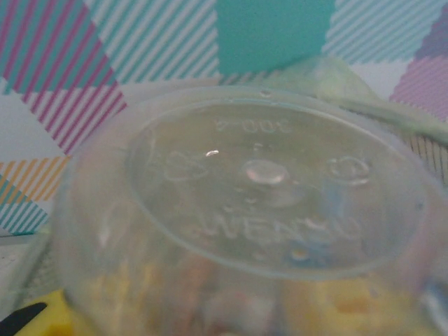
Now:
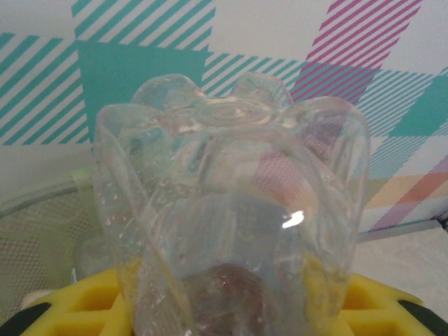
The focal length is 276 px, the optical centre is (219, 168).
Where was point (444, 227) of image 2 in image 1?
out of view
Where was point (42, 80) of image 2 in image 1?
[182, 9]
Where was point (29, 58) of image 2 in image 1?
out of view
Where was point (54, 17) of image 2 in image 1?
out of view
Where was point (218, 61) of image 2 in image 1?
out of view
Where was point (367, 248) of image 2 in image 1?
out of view
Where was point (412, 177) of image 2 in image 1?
out of view
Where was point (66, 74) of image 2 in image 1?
[203, 0]
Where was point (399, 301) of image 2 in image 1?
on the gripper
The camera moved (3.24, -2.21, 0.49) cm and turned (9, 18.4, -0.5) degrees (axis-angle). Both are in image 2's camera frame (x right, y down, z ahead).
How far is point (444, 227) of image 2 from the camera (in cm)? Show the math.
Same point in image 1: out of view, so can't triangulate
Estimated depth ≈ 66.4 cm
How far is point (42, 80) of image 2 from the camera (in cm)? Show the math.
Same point in image 1: (182, 9)
Lens distortion: small
With the camera's turn undone = (182, 9) rotated by (-9, -18.4, 0.5) degrees = (92, 50)
Shift in x = 92 - 42 = 50 px
Pixels from centre = 92 - 219 = -127 px
Depth = (focal length * move right - pixels from centre * move ahead) / shift = (276 * 3.24 - (-127) * 0.49) / 50 = (894.24 - (-62.23)) / 50 = 956.47 / 50 = 19.1 cm
